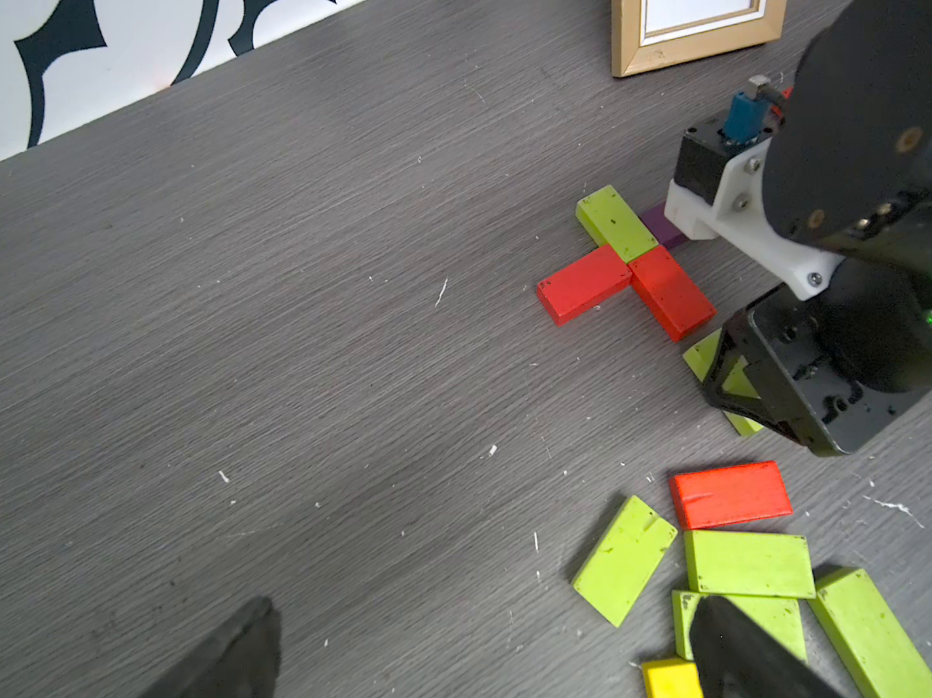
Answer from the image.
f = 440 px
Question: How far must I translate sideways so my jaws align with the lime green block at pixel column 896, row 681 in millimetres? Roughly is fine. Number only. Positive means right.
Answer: 203

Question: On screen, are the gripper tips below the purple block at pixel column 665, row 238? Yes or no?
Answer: Yes.

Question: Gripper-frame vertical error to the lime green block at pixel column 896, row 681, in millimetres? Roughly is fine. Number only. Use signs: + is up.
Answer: -133

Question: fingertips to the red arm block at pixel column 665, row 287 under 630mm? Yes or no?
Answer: Yes.

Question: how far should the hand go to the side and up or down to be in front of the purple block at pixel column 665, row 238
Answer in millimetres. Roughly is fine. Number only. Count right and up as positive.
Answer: (130, 30)

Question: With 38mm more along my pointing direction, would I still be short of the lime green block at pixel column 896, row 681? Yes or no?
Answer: Yes.

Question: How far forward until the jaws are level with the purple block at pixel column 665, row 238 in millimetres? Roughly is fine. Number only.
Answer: 252

